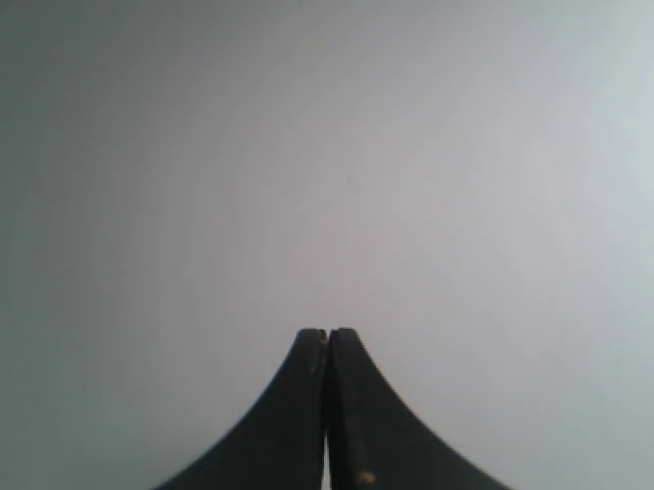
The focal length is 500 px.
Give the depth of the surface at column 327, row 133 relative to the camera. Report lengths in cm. 44.0 cm
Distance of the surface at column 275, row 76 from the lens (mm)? 454 mm
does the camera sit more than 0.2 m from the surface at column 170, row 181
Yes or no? yes
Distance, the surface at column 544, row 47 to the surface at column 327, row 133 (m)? 0.207 m
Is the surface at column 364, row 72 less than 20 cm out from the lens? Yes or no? no
